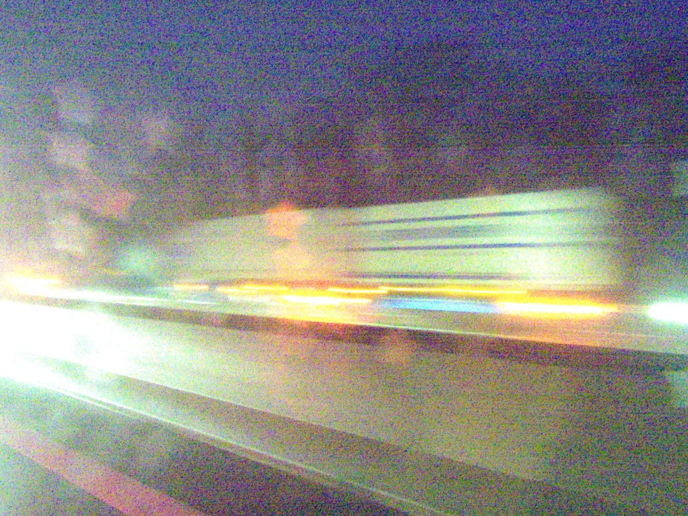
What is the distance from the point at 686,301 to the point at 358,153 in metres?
62.3

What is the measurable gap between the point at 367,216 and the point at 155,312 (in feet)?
43.2

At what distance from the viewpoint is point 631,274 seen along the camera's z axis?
1412cm

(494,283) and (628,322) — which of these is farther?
(494,283)

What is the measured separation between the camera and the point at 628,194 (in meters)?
14.2

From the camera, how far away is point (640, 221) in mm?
14014

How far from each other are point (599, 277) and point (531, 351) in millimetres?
2670

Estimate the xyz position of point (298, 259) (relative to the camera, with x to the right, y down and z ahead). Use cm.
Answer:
(-177, 5, 2141)

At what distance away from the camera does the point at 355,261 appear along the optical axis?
1967cm

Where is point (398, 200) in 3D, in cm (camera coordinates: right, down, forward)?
(182, -186, 1845)

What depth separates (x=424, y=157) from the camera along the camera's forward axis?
208 ft

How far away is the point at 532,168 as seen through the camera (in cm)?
1571

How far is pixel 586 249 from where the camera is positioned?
14.8 metres

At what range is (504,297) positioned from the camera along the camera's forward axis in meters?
16.2

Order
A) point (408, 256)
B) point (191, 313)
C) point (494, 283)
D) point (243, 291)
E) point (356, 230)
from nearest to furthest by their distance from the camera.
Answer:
point (191, 313) < point (494, 283) < point (408, 256) < point (356, 230) < point (243, 291)

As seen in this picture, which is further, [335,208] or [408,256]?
[335,208]

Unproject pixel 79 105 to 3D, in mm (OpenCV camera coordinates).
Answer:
(-818, -459, 1673)

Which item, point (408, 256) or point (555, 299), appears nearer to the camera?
point (555, 299)

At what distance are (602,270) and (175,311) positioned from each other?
11238mm

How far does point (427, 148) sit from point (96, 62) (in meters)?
64.0

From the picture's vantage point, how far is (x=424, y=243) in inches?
706

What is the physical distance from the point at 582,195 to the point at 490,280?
344 cm

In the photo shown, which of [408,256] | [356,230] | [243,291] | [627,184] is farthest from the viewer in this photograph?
[243,291]
